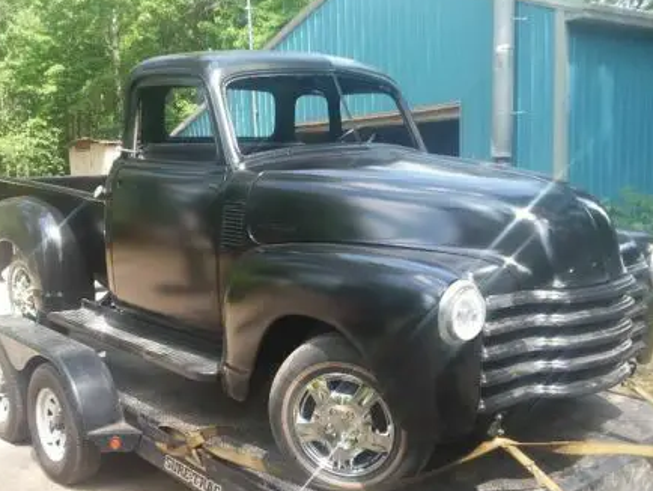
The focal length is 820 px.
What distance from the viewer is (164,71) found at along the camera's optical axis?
4567mm

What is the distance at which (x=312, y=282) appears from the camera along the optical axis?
3171mm

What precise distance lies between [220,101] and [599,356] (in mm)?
2218

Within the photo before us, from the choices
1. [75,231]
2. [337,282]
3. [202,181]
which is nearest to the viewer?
[337,282]

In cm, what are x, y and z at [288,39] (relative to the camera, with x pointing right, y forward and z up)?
(-70, 1498, 371)

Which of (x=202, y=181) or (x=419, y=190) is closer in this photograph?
(x=419, y=190)

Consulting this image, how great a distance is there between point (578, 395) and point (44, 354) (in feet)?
9.38

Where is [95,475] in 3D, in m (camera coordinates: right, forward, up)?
(-1.31, 4.63, -1.30)

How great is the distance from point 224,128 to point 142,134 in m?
0.88

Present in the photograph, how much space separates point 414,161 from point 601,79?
775 cm

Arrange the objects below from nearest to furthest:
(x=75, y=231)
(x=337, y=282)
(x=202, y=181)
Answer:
(x=337, y=282) < (x=202, y=181) < (x=75, y=231)

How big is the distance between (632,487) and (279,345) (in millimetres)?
1541

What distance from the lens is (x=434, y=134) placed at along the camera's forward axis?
13508mm

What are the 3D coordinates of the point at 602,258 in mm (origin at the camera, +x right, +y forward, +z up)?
(1109, 3319, -52)

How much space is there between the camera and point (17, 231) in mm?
5540

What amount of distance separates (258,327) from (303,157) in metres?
1.07

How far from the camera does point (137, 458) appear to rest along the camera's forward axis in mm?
4995

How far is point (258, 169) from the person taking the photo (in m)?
3.97

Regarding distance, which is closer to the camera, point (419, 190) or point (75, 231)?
point (419, 190)

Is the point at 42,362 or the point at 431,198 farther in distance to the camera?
the point at 42,362

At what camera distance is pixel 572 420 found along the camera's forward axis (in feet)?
12.0

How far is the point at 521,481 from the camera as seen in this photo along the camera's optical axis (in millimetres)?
3141

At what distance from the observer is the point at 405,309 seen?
9.38ft
